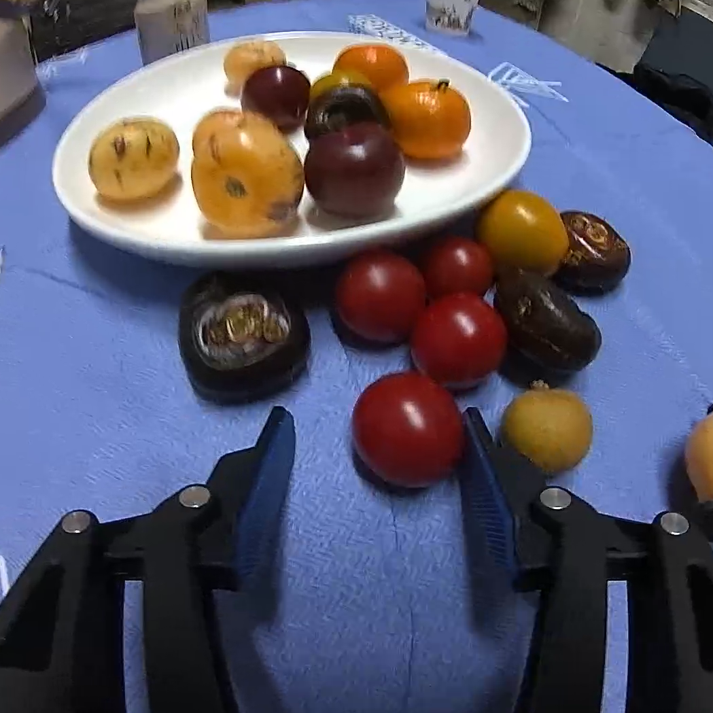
Can you tell how far the white plate is from the camera? (in inches)
=> 9.3
Tell me the width of the glossy red tomato near (407, 421) in the real world. (in inches)
=> 1.2
Of the tan round fruit near (135, 154) and the glossy red tomato near (407, 421), which lies nearer to the camera?
=> glossy red tomato
